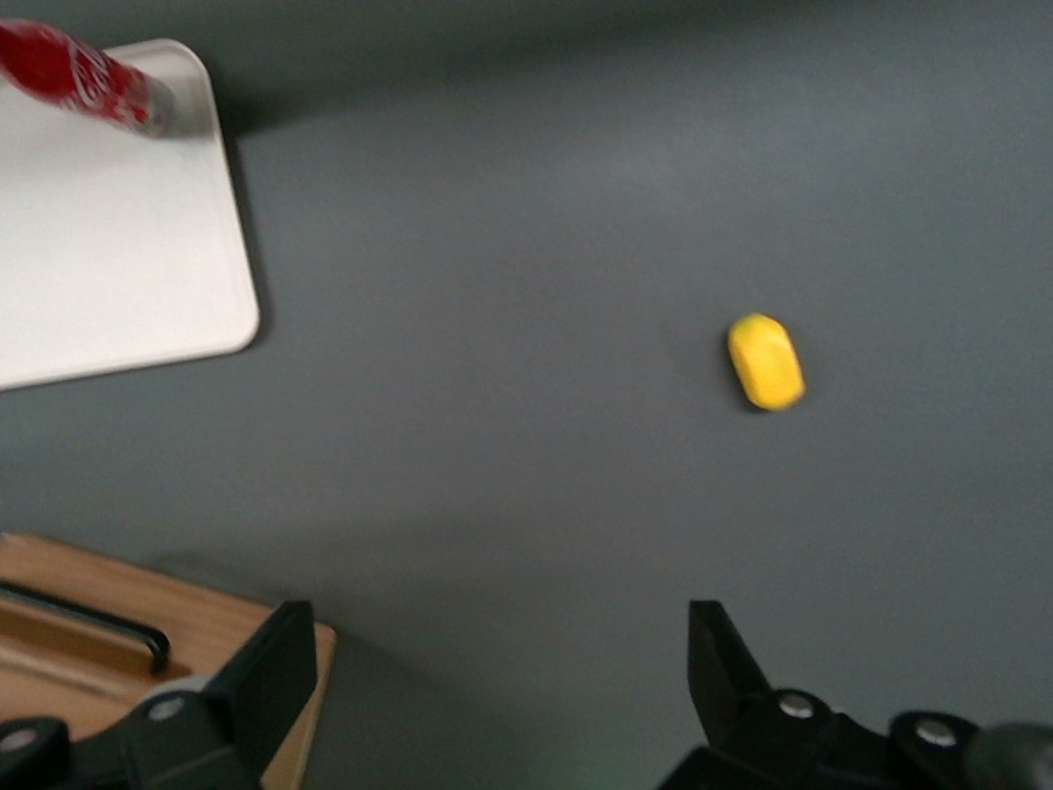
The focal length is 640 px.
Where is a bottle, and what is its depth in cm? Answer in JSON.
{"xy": [63, 73], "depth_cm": 42.9}
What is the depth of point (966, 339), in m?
0.559
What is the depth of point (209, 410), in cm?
59.5
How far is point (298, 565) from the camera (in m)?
0.615
